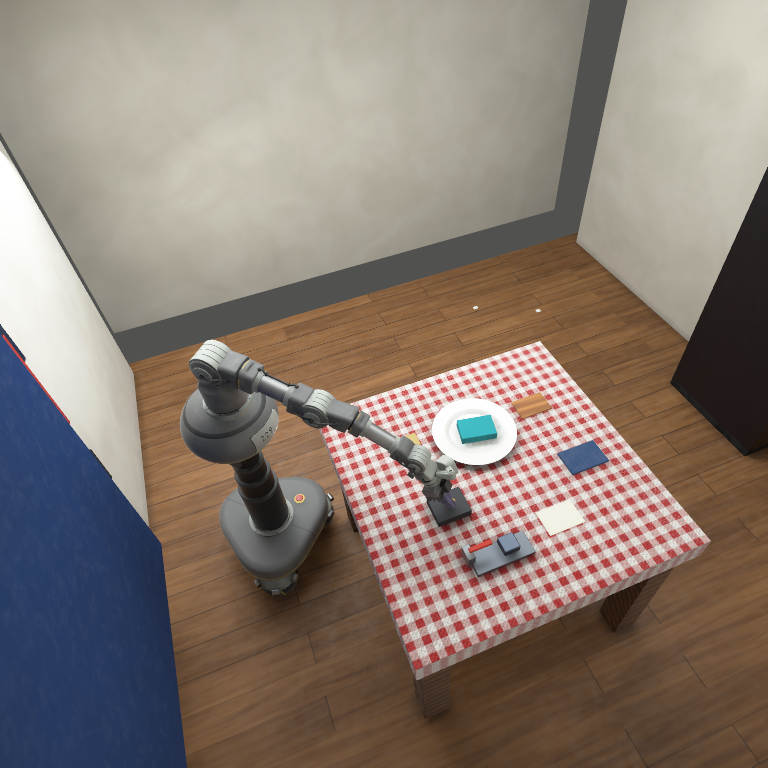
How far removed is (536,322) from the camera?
360.3 centimetres

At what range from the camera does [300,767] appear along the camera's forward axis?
6.802ft

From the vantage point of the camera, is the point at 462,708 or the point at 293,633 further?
the point at 293,633

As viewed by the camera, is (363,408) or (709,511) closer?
(363,408)

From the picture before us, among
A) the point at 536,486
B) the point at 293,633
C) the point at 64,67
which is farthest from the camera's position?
the point at 64,67

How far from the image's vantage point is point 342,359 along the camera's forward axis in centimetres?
349.7

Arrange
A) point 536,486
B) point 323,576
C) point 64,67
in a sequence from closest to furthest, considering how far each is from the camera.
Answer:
point 536,486, point 323,576, point 64,67

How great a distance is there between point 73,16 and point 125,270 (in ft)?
4.486

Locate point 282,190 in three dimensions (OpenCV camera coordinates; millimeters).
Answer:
(-638, -1217, 3552)

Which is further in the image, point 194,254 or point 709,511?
point 194,254

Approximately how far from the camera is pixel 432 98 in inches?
137.60

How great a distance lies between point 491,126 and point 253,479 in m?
2.898

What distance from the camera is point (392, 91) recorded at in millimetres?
3377

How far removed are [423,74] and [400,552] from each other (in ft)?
9.394

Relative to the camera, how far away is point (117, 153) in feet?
10.077

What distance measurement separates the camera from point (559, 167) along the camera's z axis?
13.796 ft

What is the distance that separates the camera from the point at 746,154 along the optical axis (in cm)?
266.6

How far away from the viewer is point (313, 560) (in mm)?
2616

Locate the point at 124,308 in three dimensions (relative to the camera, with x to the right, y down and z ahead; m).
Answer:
(-1.707, -0.497, 3.715)

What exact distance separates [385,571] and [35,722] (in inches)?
37.83

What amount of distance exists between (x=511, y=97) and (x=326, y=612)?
3.294 meters

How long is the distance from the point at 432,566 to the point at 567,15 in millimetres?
3419

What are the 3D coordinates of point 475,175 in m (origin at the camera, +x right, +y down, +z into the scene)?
(0.646, -1.472, 3.989)
